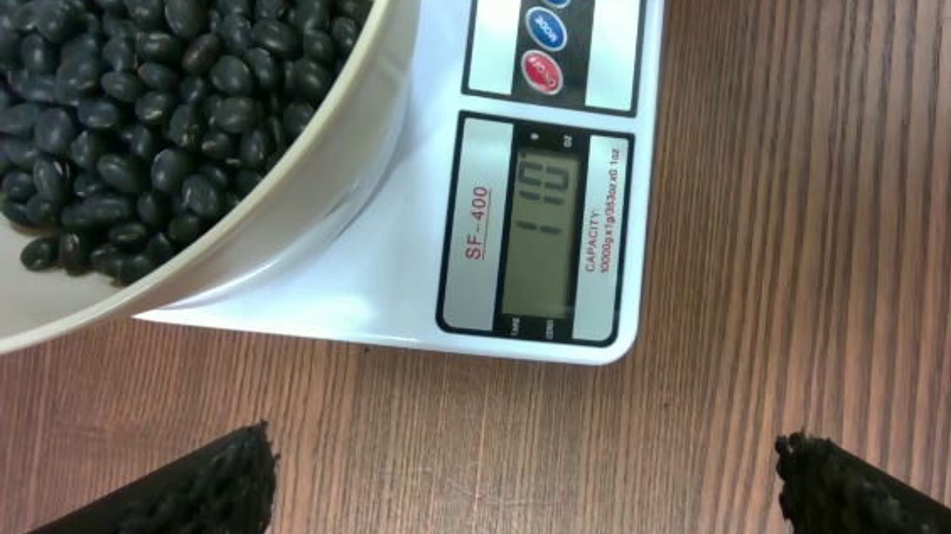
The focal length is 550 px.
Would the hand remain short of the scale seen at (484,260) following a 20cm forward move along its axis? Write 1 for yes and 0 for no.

0

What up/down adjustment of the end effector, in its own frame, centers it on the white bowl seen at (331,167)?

4cm up

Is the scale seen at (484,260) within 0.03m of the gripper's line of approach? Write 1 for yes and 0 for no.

1

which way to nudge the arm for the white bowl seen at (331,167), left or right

left

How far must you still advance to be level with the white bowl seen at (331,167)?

3cm

